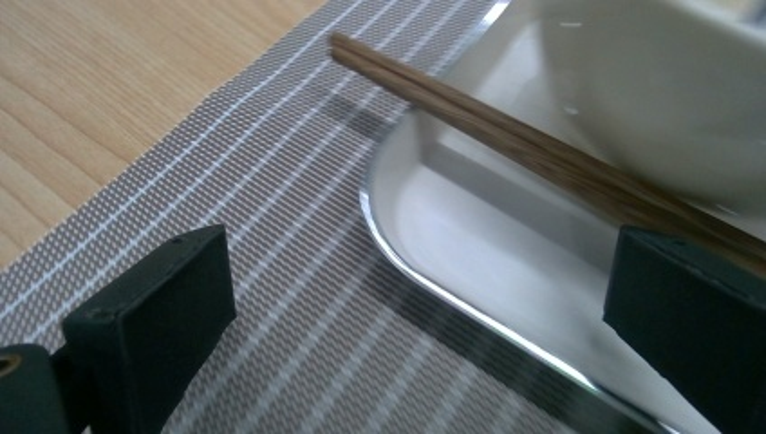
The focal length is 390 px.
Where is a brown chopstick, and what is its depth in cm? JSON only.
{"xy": [629, 199], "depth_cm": 9.8}
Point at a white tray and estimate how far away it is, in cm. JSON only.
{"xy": [501, 245], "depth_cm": 11.5}
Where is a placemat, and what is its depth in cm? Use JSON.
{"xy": [347, 357], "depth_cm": 10.3}
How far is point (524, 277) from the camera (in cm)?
11.0
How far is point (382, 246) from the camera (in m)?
0.098
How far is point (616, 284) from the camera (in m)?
0.082
